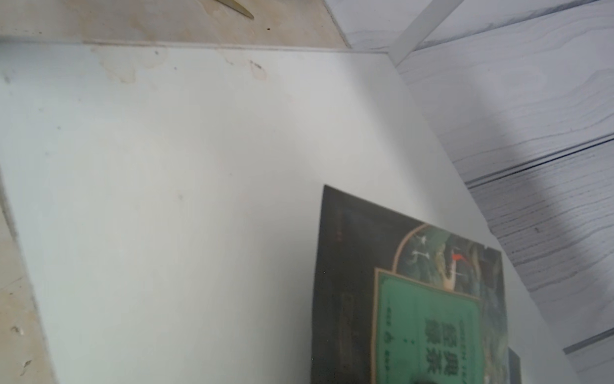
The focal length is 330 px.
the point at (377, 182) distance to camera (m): 0.15
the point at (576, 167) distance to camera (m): 0.40
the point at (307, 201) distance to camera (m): 0.12
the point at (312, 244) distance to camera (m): 0.11
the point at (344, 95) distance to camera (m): 0.17
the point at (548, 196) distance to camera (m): 0.42
